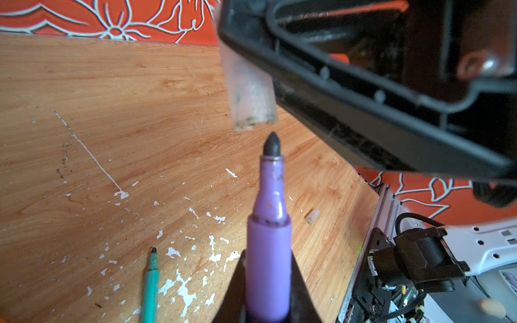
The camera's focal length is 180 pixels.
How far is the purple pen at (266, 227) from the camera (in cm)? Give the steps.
Physical size ≈ 1.4 cm
Edges: (247, 227), (291, 228)
Size in pixels = sqrt((291 - 247)^2 + (228 - 227)^2) = 44 px
Depth = focal length * physical size / size in pixels = 180 * 1.4 / 44 = 5.7 cm
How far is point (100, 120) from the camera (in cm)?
30.9
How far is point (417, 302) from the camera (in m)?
0.372
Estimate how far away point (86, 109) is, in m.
0.309
